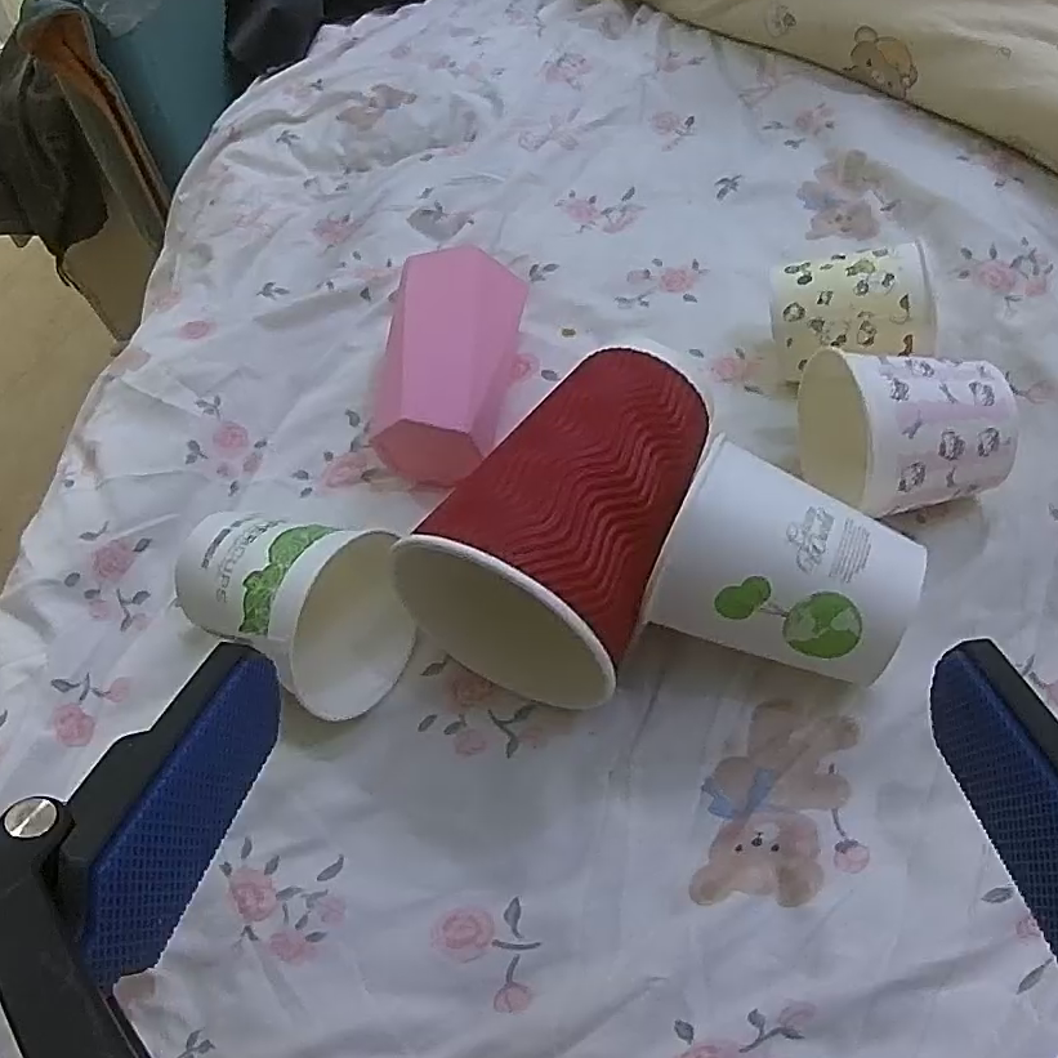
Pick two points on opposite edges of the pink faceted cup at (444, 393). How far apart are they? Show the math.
Actual size ≈ 11.4 cm
Endpoints: (425, 486), (476, 248)
Apparent size = sqrt((476 - 425)^2 + (486 - 248)^2) = 243 px
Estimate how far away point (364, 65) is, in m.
0.638
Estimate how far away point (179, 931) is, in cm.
21.8
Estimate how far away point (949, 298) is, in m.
0.367
